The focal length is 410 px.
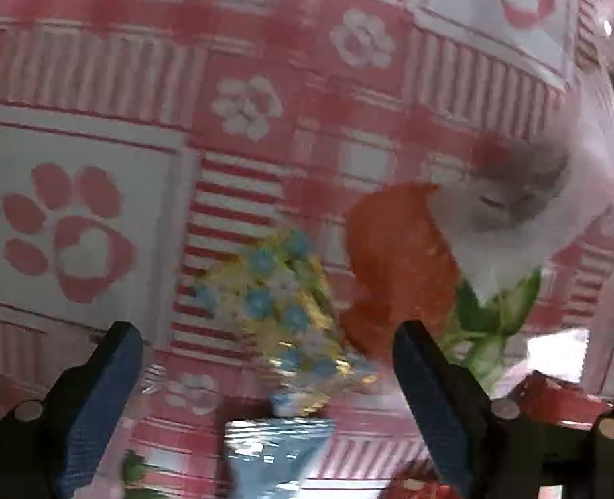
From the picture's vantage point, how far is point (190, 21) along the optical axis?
8.2 centimetres

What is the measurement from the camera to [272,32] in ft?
0.284

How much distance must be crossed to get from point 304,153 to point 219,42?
0.034m

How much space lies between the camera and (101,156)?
0.088m

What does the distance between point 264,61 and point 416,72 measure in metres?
0.040

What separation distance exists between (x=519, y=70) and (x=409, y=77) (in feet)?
0.129

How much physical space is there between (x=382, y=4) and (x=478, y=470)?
107mm

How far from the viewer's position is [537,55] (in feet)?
0.334

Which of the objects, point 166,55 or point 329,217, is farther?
point 329,217

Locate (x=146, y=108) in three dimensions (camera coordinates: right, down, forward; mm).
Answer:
(-37, -33, 86)

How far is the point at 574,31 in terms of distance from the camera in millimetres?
102

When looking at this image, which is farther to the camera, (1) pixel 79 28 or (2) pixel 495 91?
(2) pixel 495 91

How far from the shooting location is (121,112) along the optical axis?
8.5 cm

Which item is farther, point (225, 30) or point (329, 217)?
point (329, 217)

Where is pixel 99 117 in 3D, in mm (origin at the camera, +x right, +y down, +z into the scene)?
(-49, -31, 84)

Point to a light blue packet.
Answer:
(270, 483)

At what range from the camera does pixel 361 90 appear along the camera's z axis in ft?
0.314

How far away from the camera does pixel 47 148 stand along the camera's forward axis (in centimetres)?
8.4

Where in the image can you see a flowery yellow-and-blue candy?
(284, 307)
